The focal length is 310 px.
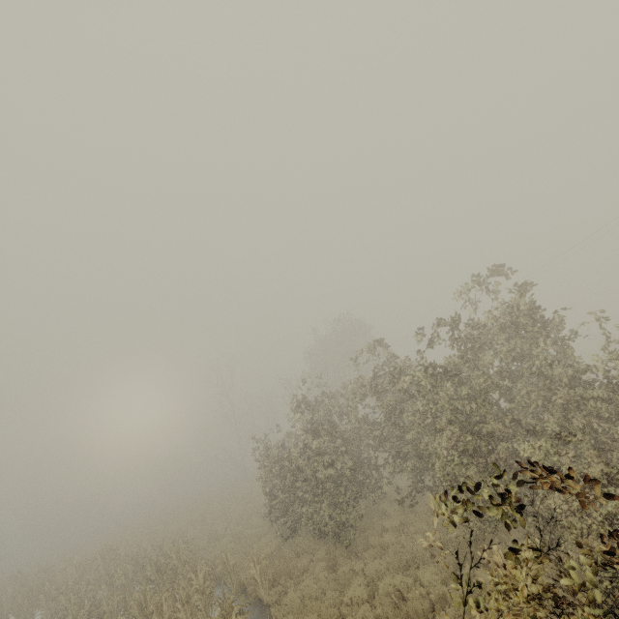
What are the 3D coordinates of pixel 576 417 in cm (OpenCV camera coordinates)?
(654, 264, 757)

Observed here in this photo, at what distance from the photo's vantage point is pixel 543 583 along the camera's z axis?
2.62 metres

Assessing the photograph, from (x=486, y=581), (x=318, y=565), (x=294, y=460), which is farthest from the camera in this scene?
(x=294, y=460)

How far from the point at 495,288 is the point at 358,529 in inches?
437

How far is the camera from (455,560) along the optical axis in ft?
29.2

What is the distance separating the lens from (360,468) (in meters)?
15.1

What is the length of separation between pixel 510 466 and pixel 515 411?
7.61 feet

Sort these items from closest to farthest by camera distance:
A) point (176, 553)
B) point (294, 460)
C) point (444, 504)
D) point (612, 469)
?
point (444, 504) < point (612, 469) < point (294, 460) < point (176, 553)

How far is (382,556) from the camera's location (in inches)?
410

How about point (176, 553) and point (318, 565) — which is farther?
point (176, 553)

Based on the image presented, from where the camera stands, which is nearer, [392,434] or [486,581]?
[486,581]

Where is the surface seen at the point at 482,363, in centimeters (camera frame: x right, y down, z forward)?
(544, 169, 975)

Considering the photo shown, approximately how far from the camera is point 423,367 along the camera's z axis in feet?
32.3

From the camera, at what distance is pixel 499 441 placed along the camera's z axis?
8.98 metres

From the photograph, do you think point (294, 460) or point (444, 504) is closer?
point (444, 504)

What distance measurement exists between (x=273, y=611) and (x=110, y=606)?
927 cm
